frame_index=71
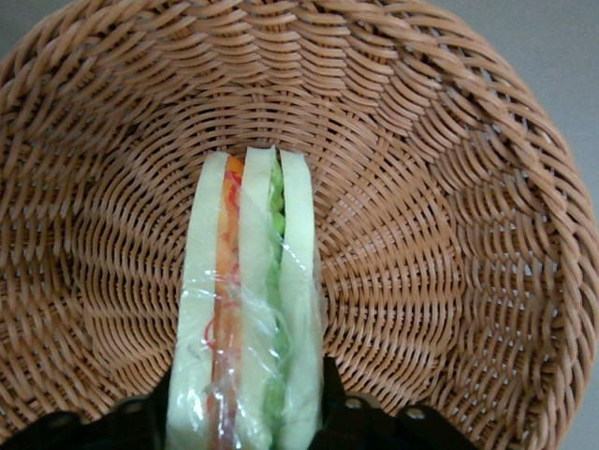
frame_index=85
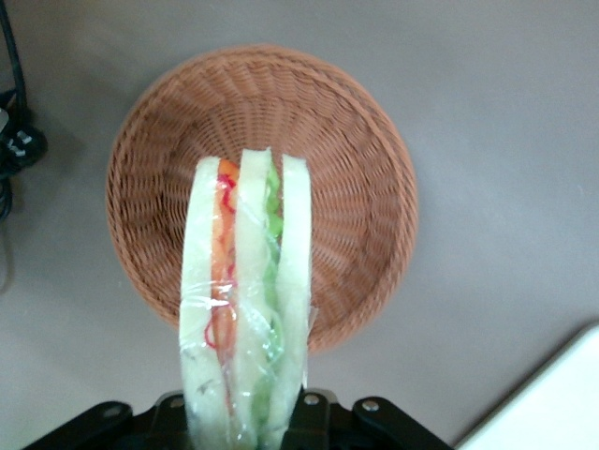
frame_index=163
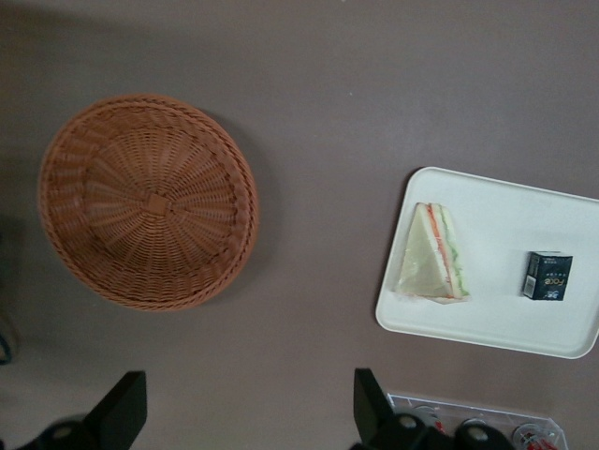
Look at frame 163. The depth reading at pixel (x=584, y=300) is 59.1 centimeters.
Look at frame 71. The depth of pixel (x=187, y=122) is 18.1 centimeters.
